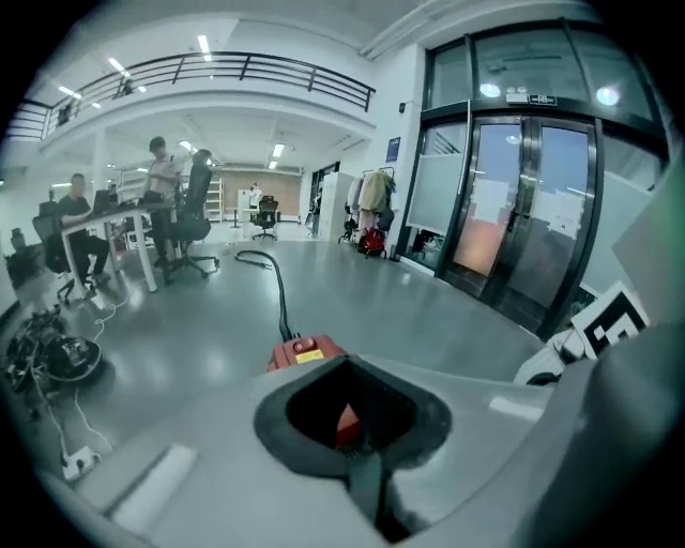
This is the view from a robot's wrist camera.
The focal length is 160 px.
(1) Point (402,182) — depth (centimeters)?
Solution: 230.1 cm
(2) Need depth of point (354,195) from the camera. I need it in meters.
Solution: 2.690 m
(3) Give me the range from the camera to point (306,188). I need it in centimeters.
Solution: 690.5 cm
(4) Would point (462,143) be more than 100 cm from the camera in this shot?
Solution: yes
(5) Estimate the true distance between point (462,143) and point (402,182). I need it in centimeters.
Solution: 108.0 cm
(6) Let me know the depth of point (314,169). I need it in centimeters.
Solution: 613.9 cm
